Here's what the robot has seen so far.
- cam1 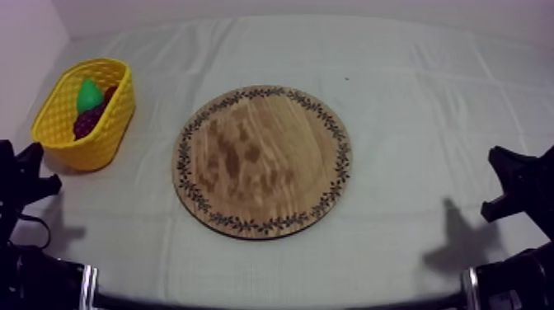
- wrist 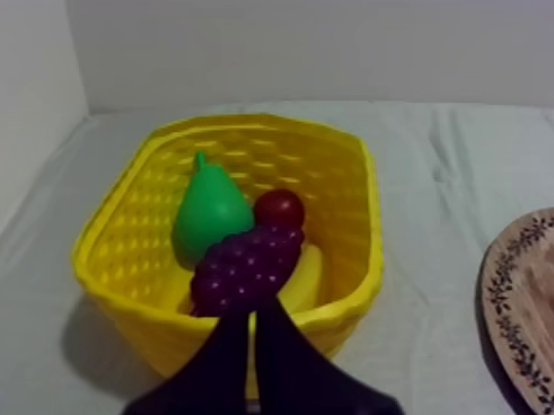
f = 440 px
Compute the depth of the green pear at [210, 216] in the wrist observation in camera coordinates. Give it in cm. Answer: 35.1 cm
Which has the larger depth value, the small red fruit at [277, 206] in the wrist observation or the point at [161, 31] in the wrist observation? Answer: The point at [161, 31] in the wrist observation
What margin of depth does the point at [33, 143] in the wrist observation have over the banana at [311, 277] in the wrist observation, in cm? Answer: 16.8 cm
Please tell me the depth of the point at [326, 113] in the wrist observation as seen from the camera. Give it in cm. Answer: 60.3 cm
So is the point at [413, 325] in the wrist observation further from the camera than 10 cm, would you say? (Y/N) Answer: Y
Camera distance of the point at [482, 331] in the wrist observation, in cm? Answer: 30.6 cm
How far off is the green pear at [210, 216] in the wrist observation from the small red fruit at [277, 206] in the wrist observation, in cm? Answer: 6.1 cm
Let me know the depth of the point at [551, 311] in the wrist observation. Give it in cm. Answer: 30.2 cm
